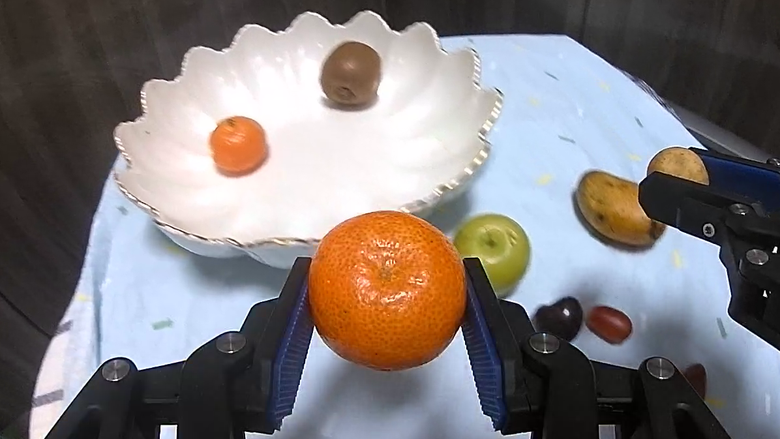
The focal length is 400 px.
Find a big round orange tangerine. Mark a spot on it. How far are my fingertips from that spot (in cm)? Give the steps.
Where the fingertips would meet: pixel (385, 270), depth ≈ 13.1 cm
Big round orange tangerine: pixel (387, 288), depth ≈ 9.2 cm
Ahead = object depth - fingertip depth = 9.2 - 13.1 = -3.9 cm
Right of the fingertips ≈ 0.1 cm
Down from the fingertips ≈ -0.6 cm
Distance = √(ahead² + right² + down²) = √((-3.9)² + 0.1² + (-0.6)²) = 3.9 cm
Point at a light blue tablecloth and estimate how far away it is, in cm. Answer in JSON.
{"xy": [555, 127], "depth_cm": 34.6}
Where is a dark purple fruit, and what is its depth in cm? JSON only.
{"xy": [557, 316], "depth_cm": 19.0}
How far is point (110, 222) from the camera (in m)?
0.265
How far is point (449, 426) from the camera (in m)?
0.169
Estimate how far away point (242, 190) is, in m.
0.289
